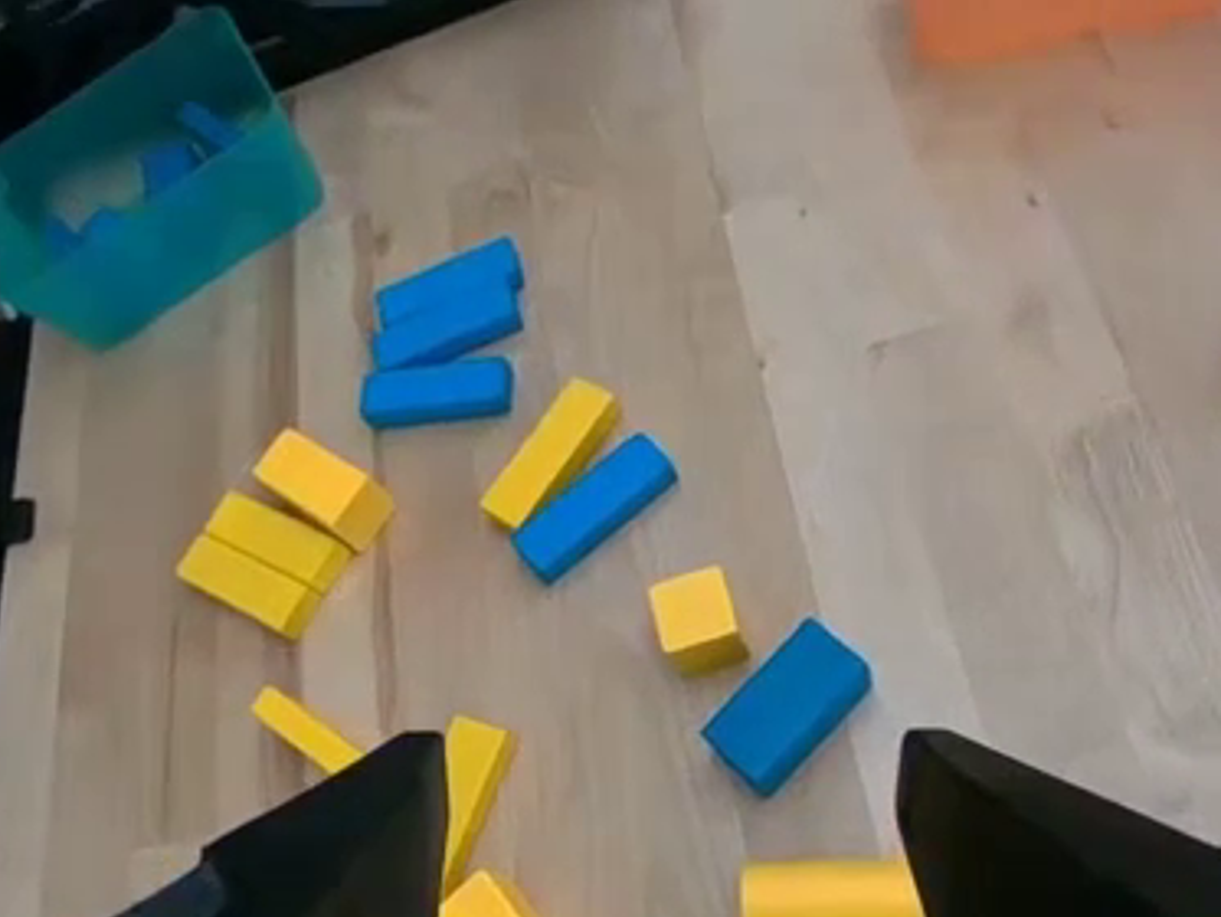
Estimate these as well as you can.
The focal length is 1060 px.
When you look at this photo, can you tell me which of the two, the short yellow block at pixel (302, 469) or the blue block at pixel (813, 679), is positioned farther away from the camera that took it?
The short yellow block
Can you estimate how far the blue block at pixel (813, 679) is from the short yellow block at pixel (302, 469)? Roughly is fine.
10in
